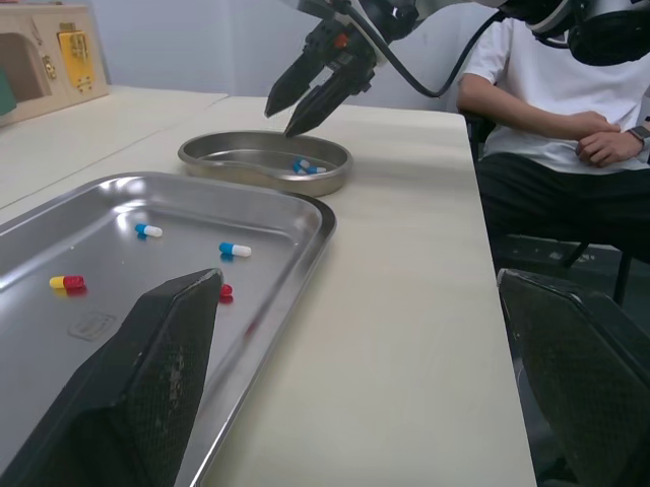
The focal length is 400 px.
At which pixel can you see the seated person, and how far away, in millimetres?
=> x=548, y=91, 1102mm
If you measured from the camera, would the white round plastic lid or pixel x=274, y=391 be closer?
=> I can't find the white round plastic lid in this picture.
